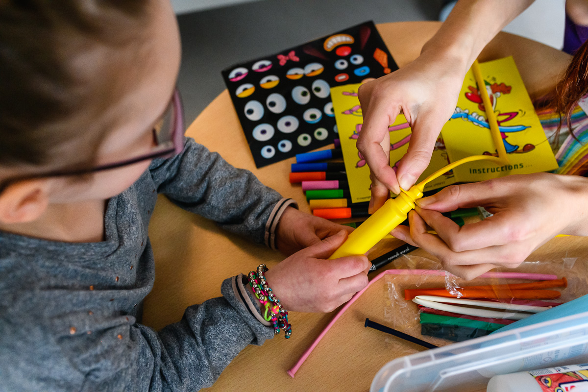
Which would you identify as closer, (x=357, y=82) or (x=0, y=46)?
(x=0, y=46)

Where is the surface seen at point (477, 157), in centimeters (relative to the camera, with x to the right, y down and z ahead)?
(26, -5, 53)

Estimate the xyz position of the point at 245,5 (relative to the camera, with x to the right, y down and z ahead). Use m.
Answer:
(-0.22, -0.86, 1.70)

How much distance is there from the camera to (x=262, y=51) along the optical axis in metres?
1.57

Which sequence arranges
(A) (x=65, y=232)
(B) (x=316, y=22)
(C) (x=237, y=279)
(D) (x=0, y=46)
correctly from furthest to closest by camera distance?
(B) (x=316, y=22)
(C) (x=237, y=279)
(A) (x=65, y=232)
(D) (x=0, y=46)

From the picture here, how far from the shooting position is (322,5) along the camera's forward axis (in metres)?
1.66

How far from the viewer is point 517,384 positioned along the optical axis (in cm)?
39

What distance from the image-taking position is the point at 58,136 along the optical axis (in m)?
0.29

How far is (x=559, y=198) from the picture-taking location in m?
0.45

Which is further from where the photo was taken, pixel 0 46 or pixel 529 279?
pixel 529 279

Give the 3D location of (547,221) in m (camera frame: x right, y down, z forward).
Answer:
(0.30, 0.03, 0.44)

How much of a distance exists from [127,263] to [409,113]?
0.43m

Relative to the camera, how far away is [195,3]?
5.41ft

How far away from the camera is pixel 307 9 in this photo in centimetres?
166

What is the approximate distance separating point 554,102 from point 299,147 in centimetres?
44

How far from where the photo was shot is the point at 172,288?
1.82 feet

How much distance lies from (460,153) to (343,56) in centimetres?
31

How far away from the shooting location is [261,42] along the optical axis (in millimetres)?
1604

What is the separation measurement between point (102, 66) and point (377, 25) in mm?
654

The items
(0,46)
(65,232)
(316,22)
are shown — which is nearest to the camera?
(0,46)

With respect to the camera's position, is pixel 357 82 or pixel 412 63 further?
pixel 357 82

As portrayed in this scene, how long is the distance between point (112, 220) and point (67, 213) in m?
0.07

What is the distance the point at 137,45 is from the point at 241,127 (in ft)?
1.27
